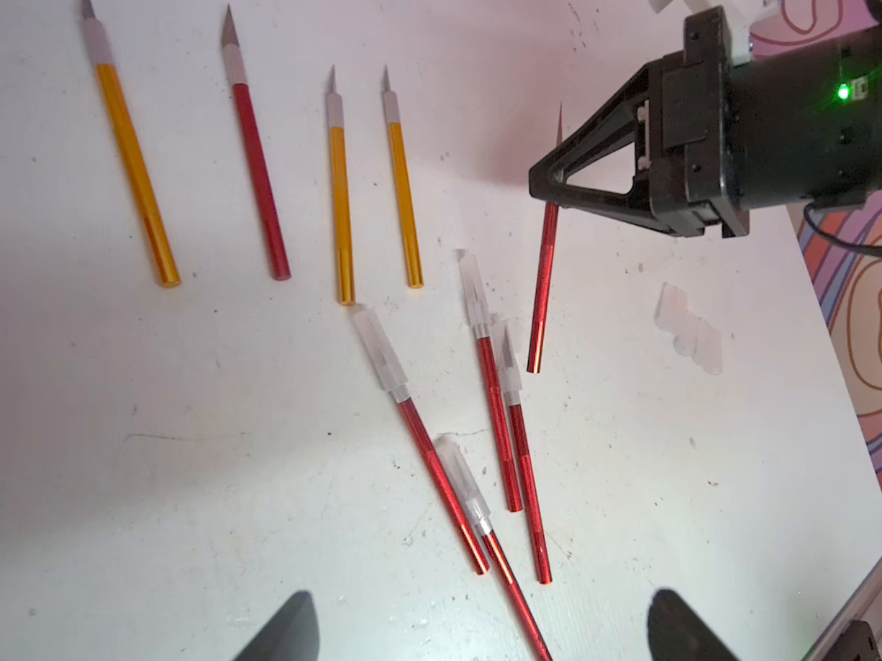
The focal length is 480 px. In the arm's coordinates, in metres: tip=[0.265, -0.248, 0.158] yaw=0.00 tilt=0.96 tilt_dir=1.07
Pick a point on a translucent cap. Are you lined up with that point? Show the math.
Translucent cap: pixel (367, 322)
Spot straight below the gripper: (295, 569)
Offset right in the picture: about 0.020 m
Offset up in the picture: about 0.106 m
Picture right, in the arm's axes = (cos(yaw), sin(yaw)) = (cos(0.00), sin(0.00)) = (1.000, 0.000)
Picture up, in the arm's axes = (-sin(yaw), cos(yaw)) = (0.000, 1.000)
Move = offset right * picture right + offset up * picture up = 0.020 * (1.000, 0.000) + 0.106 * (0.000, 1.000) = (0.020, 0.106) m
Target = tip + move = (0.265, -0.248) + (0.020, 0.106) = (0.285, -0.142) m
Distance to move = sqrt(0.020^2 + 0.106^2) = 0.108 m
Lined up (within 0.02 m)? 0.108 >= 0.02, so no
